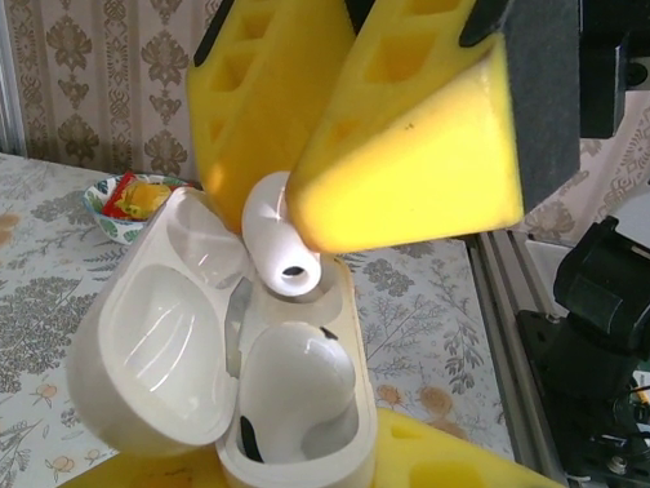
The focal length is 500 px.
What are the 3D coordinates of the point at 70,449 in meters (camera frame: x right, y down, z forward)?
(-0.171, 0.138, 0.323)

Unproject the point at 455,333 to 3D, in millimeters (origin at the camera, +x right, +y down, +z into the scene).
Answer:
(129, 89, 502)

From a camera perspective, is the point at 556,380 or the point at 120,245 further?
the point at 120,245

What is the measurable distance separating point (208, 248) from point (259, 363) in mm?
31

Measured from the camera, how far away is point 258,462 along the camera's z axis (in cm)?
5.9

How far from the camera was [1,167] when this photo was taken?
2.218ft

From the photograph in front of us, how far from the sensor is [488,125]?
2.93 inches

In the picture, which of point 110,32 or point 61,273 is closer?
point 61,273

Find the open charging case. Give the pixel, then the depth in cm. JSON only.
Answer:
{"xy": [306, 458], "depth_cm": 6.0}

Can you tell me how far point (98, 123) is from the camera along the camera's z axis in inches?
28.93

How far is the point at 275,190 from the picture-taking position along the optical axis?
0.275ft

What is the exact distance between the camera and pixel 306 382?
0.200 feet

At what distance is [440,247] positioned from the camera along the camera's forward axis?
0.659 m

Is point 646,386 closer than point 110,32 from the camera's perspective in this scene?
Yes

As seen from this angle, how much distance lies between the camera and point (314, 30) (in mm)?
109

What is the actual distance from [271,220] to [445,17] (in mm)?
41

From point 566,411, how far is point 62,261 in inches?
19.45

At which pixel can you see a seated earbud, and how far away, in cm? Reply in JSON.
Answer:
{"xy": [293, 376], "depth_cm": 6.1}

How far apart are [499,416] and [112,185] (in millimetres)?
463
